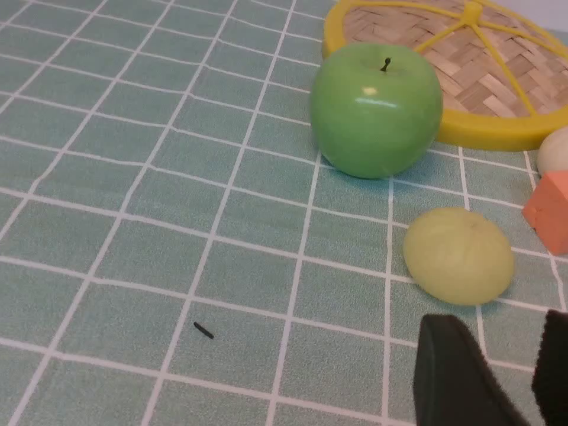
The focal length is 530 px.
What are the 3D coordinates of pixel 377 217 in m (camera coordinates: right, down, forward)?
(0.054, 0.003, 0.308)

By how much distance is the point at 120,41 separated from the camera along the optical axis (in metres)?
0.390

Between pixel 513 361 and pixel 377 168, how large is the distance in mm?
125

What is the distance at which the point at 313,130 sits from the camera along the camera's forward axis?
0.322m

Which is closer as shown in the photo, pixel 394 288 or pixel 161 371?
pixel 161 371

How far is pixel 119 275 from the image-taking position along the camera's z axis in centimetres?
25.5

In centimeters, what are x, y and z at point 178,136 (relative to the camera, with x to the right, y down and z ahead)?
(-6.4, -4.7, 33.0)

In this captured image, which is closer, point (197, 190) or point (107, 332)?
point (107, 332)

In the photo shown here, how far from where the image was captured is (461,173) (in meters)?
0.350

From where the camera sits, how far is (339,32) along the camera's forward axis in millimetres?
414

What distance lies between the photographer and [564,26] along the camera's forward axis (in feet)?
1.688

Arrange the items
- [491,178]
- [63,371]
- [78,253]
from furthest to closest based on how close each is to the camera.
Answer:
[491,178]
[78,253]
[63,371]

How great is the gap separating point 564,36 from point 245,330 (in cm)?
45.2

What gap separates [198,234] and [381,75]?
0.130 metres

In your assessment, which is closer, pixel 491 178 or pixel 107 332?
pixel 107 332

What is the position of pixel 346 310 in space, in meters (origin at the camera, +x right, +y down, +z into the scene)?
(0.031, 0.048, 0.260)

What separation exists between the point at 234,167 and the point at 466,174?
6.03 inches

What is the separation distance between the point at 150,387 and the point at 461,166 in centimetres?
24.2

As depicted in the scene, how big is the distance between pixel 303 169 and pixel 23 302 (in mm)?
168

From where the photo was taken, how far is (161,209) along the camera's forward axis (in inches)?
11.29

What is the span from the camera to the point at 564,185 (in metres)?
0.305

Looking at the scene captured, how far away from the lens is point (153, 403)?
21.5cm

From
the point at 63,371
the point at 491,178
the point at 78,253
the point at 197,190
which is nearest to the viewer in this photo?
the point at 63,371
